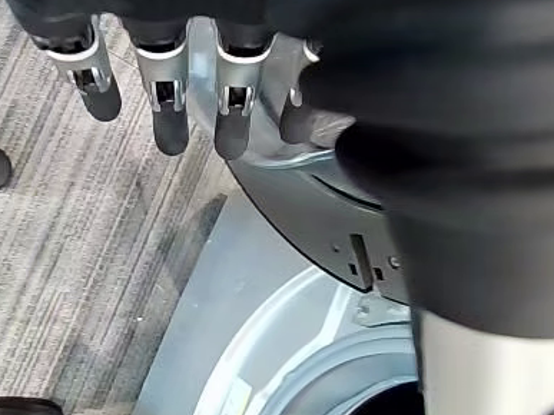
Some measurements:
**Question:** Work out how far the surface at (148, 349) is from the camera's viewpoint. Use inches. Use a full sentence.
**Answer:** The distance between the camera and the surface at (148, 349) comes out to 25.4 inches.

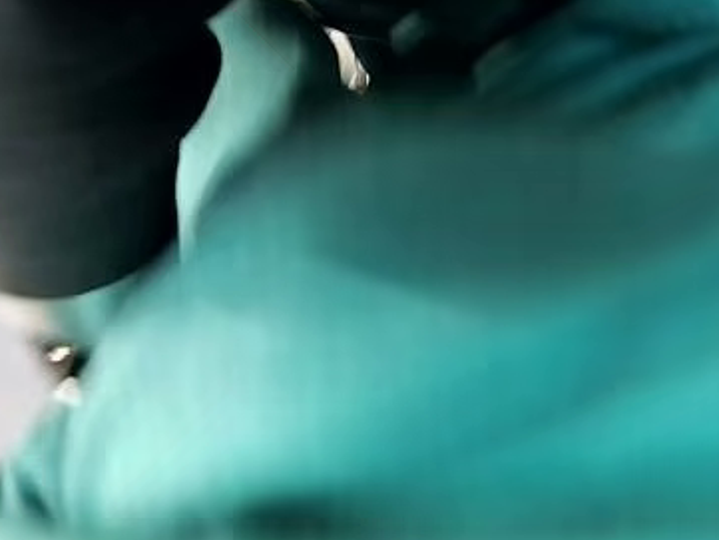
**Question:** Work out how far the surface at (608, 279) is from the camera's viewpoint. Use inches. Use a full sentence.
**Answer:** The distance between the camera and the surface at (608, 279) comes out to 2.8 inches.

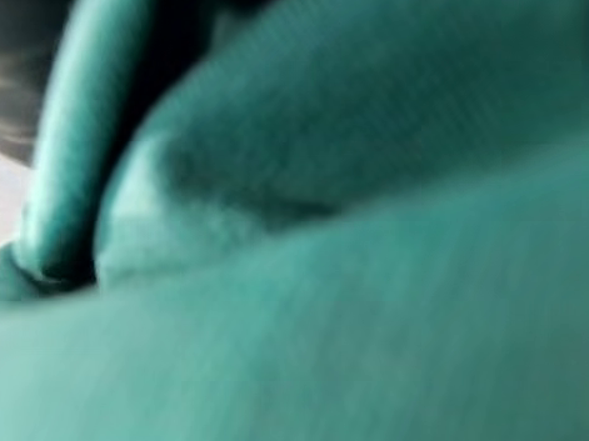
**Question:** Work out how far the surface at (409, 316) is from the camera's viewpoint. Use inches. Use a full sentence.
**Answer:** The distance between the camera and the surface at (409, 316) comes out to 1.6 inches.

